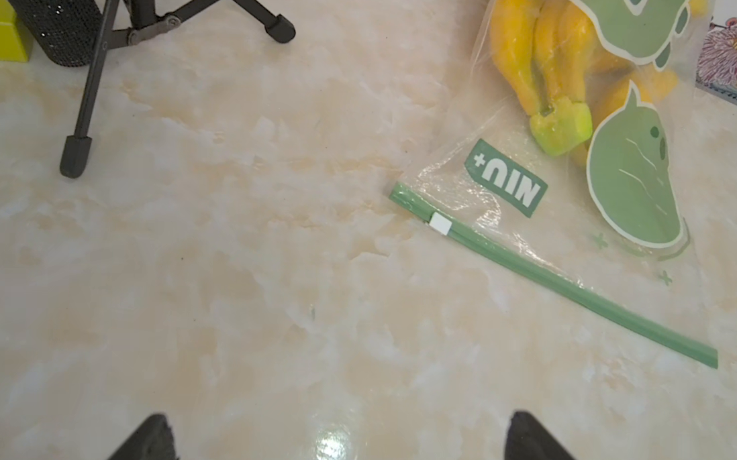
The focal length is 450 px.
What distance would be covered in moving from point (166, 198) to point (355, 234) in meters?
0.113

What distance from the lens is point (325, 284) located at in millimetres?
266

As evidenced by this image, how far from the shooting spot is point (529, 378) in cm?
29.1

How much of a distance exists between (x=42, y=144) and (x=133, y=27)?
0.083m

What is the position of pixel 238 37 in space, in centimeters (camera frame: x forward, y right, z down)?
(30.8, -9.4, -13.0)

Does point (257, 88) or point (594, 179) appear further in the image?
point (594, 179)

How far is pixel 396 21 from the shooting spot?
14.64 inches

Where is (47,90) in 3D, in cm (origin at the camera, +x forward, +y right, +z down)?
(24.6, -18.8, -7.6)

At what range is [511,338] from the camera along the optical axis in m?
0.296

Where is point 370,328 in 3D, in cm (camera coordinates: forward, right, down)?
(26.6, 0.0, 5.2)

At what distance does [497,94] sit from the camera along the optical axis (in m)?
0.377

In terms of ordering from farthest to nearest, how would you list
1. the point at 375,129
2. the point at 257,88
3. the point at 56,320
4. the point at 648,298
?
the point at 648,298
the point at 375,129
the point at 257,88
the point at 56,320

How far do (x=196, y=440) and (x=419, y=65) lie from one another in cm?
28.8

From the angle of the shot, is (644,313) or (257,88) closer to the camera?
(257,88)

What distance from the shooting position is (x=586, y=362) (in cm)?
31.1

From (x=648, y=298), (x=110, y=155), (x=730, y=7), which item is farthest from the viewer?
(x=730, y=7)

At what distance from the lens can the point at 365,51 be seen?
0.346m

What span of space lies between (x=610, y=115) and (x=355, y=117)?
7.58 inches

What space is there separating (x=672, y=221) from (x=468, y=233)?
19.2 centimetres

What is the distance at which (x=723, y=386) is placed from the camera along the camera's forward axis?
344 mm

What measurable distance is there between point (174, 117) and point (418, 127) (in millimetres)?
172

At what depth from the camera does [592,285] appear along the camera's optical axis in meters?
0.337

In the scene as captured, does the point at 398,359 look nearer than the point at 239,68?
Yes
